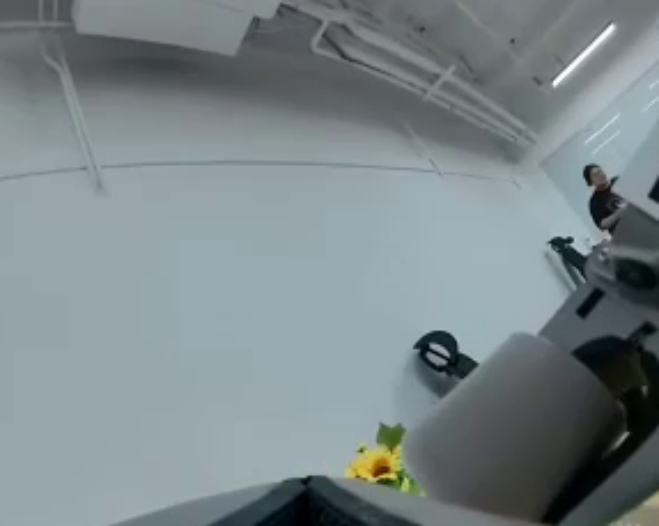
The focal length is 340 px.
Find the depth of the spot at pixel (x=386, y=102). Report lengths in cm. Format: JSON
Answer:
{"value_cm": 302.3}
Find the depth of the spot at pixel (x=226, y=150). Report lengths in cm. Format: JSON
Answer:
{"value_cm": 146.0}
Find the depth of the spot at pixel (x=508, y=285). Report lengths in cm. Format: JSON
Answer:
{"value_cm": 235.2}
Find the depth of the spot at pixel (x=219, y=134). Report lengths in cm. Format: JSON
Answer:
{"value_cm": 149.7}
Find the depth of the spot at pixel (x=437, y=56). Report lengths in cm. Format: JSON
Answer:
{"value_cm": 282.7}
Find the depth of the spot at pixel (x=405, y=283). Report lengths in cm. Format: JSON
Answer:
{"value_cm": 163.3}
